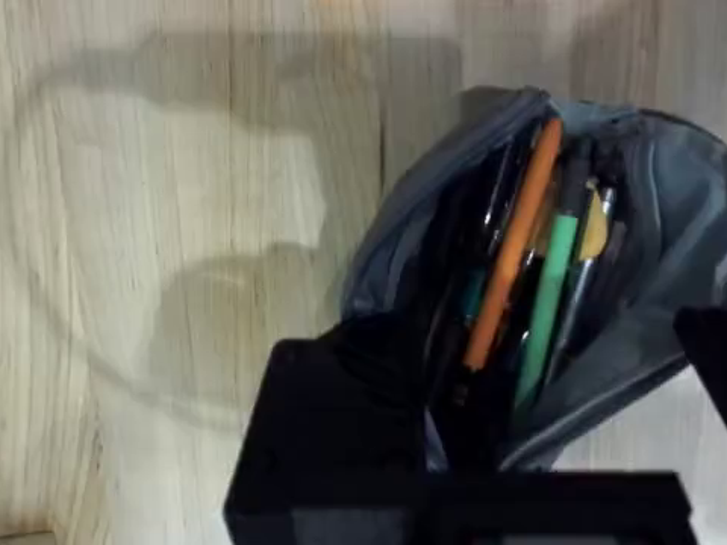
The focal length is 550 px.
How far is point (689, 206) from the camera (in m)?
0.226
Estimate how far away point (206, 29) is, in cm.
23.5
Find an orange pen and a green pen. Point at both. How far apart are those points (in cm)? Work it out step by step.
Orange pen: pixel (549, 141), depth ~ 23.3 cm
Green pen: pixel (573, 197), depth ~ 23.5 cm
Difference in the image plane ~ 2.6 cm
Depth difference = 23.5 - 23.3 = 0.2 cm
Distance = sqrt(difference in the image plane**2 + depth difference**2) = sqrt(2.6**2 + 0.2**2) = 2.6 cm
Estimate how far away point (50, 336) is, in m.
0.250
